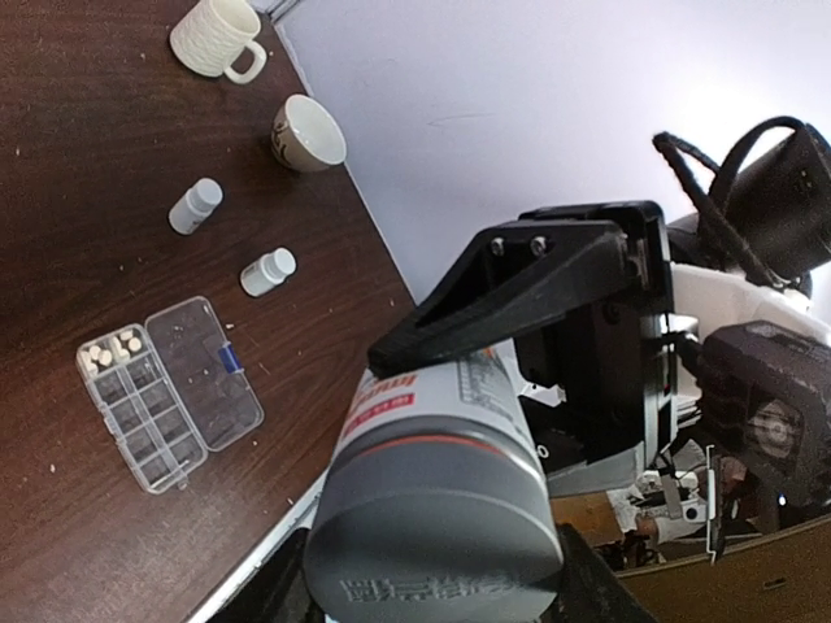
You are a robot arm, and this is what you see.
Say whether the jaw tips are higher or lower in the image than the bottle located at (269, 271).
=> Lower
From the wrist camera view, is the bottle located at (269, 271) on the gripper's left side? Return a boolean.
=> True
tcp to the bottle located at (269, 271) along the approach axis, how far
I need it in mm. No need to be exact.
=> 339
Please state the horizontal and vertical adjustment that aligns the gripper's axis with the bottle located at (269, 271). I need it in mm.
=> 164 to the left and 37 down
